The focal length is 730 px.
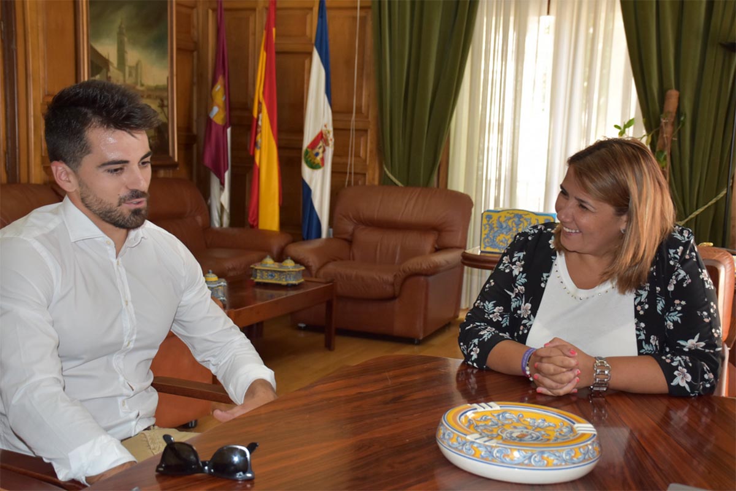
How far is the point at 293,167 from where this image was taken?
6523mm

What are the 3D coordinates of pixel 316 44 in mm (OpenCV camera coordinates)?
(-413, -1622, 5930)

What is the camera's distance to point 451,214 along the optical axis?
5.46 m

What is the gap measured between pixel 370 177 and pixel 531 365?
4772mm

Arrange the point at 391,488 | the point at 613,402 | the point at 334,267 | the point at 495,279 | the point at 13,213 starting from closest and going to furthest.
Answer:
the point at 391,488 → the point at 613,402 → the point at 495,279 → the point at 13,213 → the point at 334,267

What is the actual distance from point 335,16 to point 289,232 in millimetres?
1921

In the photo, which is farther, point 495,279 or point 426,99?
point 426,99

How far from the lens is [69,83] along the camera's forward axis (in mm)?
5016

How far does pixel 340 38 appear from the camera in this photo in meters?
6.28

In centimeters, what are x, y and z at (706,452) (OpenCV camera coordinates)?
(58, 36, 127)

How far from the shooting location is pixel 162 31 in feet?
19.3

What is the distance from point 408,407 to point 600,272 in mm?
768

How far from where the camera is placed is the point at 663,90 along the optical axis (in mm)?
5281

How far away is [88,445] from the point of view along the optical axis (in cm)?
139

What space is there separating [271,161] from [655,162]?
14.2 feet

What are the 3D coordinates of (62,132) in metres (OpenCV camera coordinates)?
(-0.72, -0.27, 1.74)

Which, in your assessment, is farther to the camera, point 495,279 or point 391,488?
point 495,279

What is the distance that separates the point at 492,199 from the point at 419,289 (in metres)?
1.37

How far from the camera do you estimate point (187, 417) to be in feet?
10.8

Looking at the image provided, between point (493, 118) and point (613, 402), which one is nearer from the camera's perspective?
point (613, 402)

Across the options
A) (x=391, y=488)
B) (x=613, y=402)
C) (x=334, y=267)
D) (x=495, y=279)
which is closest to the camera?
(x=391, y=488)

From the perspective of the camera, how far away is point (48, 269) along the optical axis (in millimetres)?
1630

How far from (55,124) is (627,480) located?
145 cm
